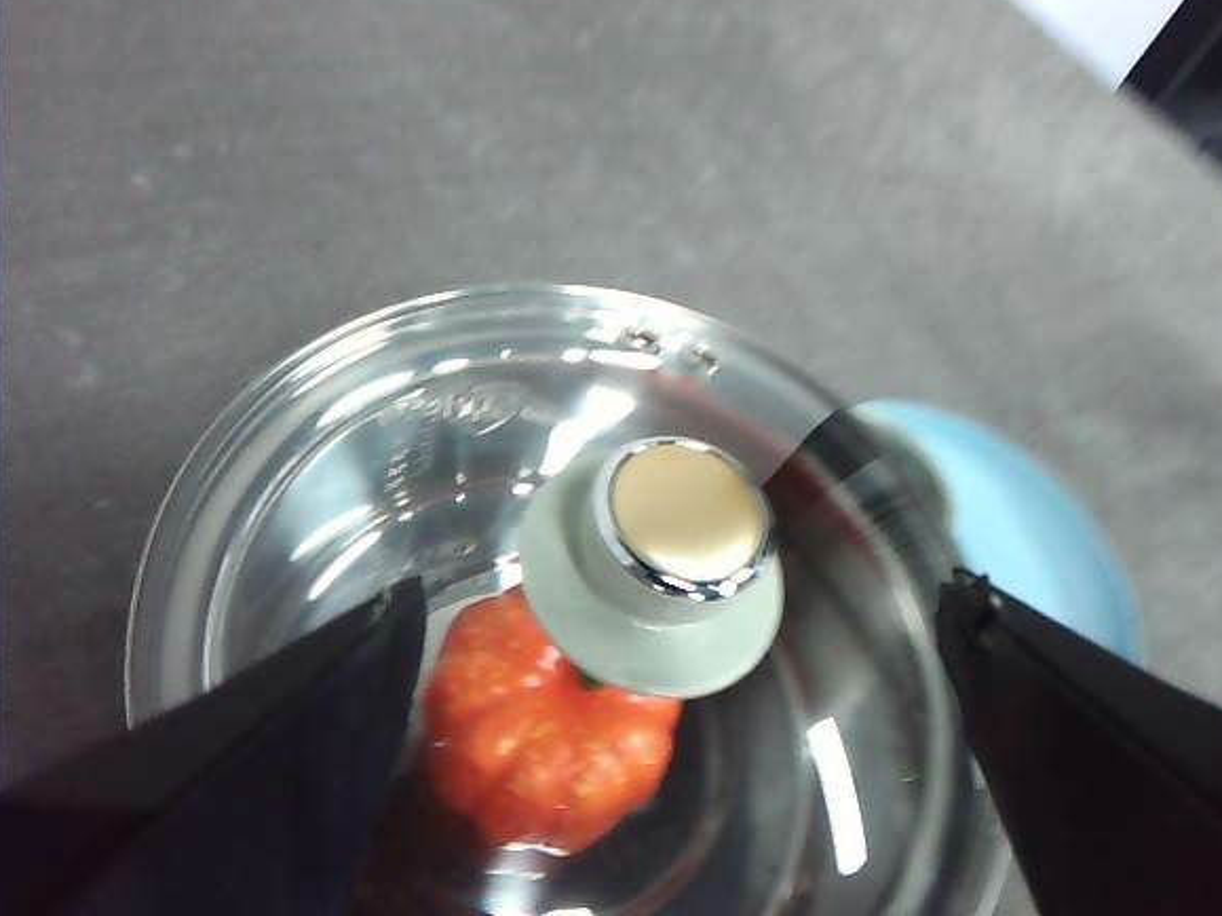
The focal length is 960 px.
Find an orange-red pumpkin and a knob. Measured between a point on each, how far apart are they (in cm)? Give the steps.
Orange-red pumpkin: at (547, 714), depth ~ 26.8 cm
Knob: at (655, 560), depth ~ 21.6 cm
Difference in the image plane ~ 6.0 cm
Depth difference = 26.8 - 21.6 = 5.2 cm
Distance = sqrt(difference in the image plane**2 + depth difference**2) = sqrt(6.0**2 + 5.2**2) = 7.9 cm
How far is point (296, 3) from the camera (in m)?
0.611
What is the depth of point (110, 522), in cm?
37.6
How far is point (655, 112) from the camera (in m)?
0.669
